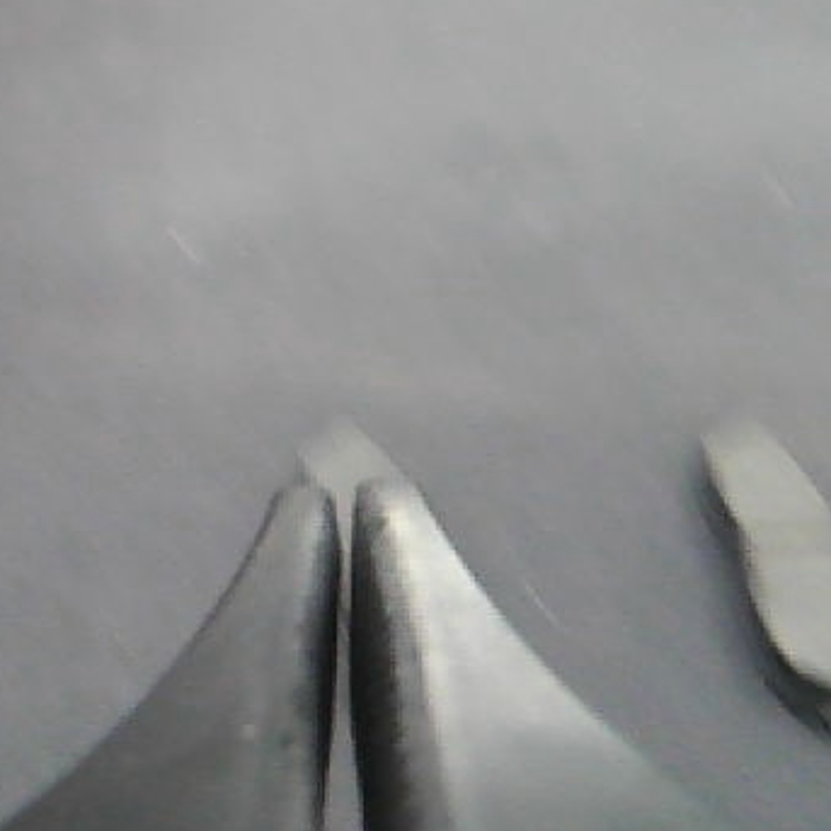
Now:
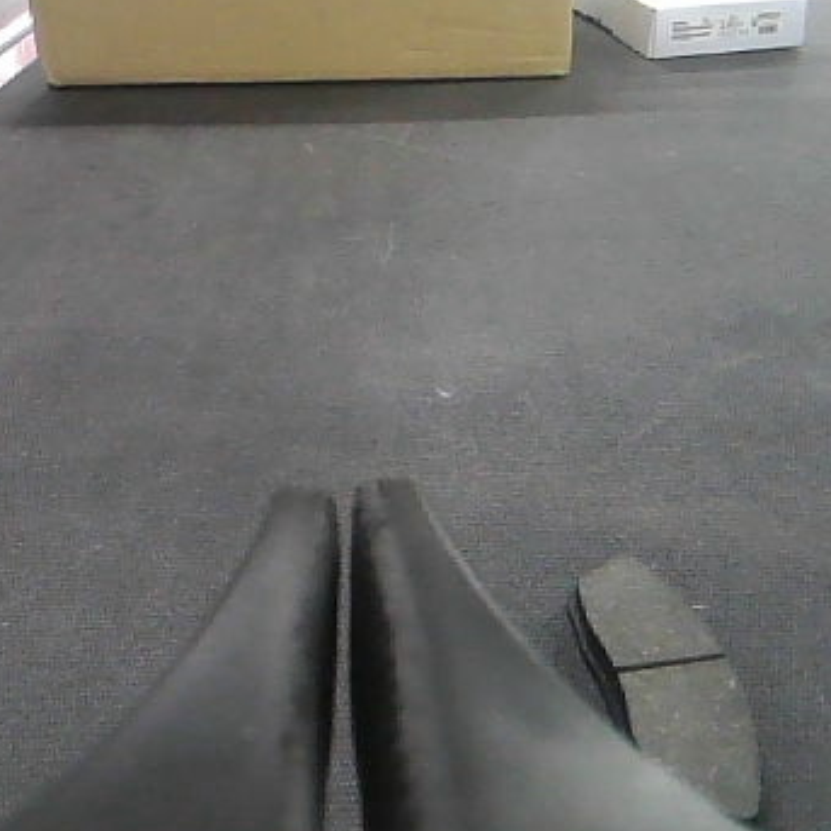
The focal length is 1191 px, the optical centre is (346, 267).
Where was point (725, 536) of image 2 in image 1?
[441, 390]
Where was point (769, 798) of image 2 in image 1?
hidden
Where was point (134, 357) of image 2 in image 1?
out of view
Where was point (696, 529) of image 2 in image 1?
[416, 384]
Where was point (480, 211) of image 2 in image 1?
[222, 17]
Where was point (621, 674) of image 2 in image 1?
hidden
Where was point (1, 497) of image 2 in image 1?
out of view
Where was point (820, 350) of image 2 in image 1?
[536, 181]
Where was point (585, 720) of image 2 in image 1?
on the gripper
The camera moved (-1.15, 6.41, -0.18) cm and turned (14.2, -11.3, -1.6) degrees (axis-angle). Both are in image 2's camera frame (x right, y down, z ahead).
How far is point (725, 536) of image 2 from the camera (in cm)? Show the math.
In image 1: (441, 390)
Lens distortion: small
Corrected for the turn = (441, 390) rotated by (-14.2, 11.3, 1.6) degrees = (691, 721)
Disparity in y = 721 − 536 = 185 px
Pixels from centre = 721 − 267 = 454 px
Depth = (focal length × move down − pixels from centre × move ahead) ÷ disparity = (1191 × 6.41 − 454 × (-0.18)) ÷ 185 = (7634.31 − (-81.72)) ÷ 185 = 7716.03 ÷ 185 = 41.7 cm
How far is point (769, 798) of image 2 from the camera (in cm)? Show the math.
In image 1: hidden, so can't triangulate
Depth by eye ≈ 31.3 cm
